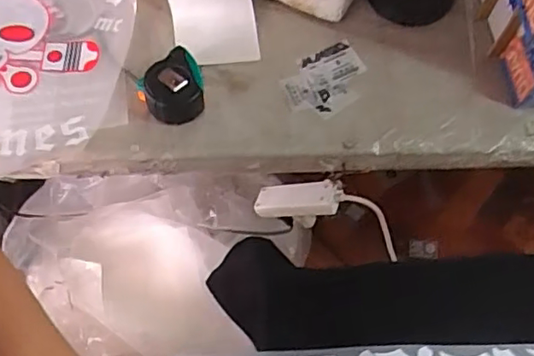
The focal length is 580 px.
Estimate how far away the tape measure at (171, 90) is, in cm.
65.5
